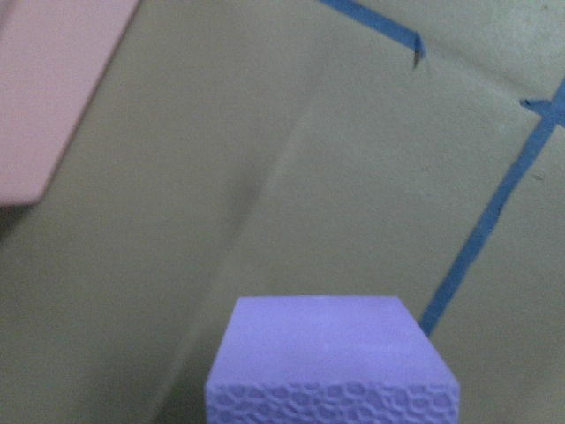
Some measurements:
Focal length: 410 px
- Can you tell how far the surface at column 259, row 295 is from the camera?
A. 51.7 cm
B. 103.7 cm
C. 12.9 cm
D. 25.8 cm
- D
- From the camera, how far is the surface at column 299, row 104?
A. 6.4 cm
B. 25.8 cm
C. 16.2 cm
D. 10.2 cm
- B
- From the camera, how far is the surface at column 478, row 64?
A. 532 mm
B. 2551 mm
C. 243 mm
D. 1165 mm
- C
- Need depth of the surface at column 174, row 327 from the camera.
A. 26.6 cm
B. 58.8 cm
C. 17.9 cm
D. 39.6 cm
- A
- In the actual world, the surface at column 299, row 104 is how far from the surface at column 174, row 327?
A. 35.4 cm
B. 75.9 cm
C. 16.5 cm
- C
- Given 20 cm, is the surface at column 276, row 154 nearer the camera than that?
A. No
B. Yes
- A
